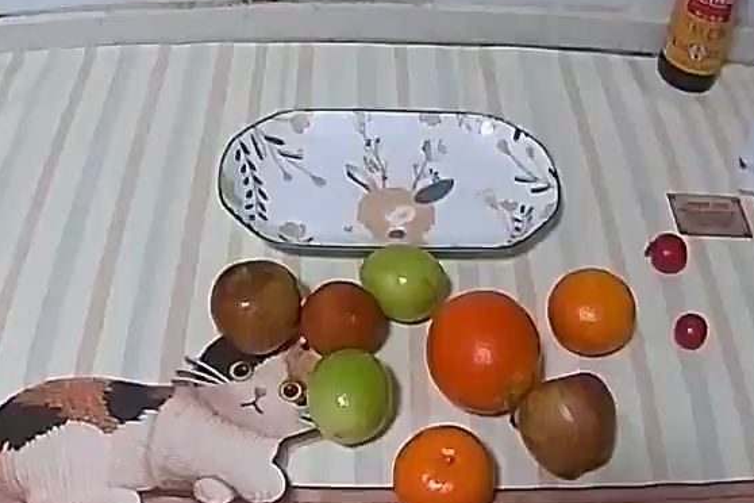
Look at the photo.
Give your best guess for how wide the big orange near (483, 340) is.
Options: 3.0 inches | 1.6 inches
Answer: 3.0 inches
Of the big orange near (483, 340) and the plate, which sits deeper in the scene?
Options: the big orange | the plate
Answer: the plate
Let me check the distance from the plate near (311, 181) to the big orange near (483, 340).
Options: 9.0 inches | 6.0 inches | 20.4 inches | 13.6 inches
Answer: 9.0 inches
